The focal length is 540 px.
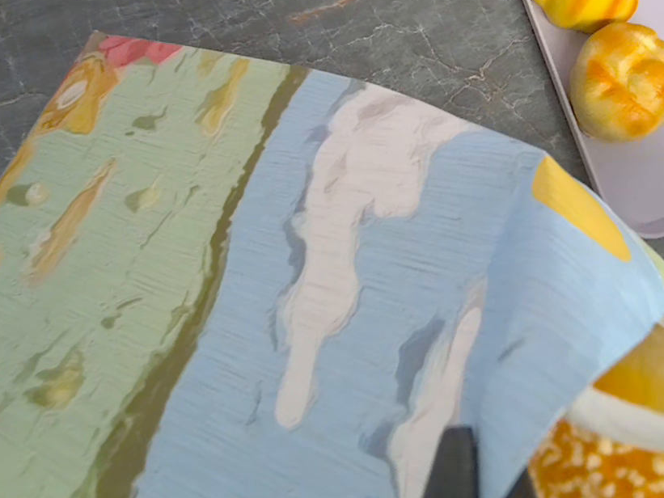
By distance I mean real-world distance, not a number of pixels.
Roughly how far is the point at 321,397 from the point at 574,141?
260mm

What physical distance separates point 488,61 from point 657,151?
138 mm

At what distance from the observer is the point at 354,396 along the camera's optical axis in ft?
0.583

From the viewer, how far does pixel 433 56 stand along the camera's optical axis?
364 mm

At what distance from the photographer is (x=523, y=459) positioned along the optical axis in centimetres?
8.1

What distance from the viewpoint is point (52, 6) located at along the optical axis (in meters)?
0.372

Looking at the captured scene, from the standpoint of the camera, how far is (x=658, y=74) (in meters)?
0.306

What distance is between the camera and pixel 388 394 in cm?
16.9

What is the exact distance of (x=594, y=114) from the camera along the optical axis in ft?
1.069

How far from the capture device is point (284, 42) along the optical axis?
367 mm

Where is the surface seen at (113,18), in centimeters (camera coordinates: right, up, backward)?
(-13.4, 13.8, -37.1)

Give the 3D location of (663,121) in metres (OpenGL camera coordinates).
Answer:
(0.222, 0.077, -0.322)

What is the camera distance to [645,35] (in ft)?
1.025

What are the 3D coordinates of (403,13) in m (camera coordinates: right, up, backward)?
(0.050, 0.156, -0.369)
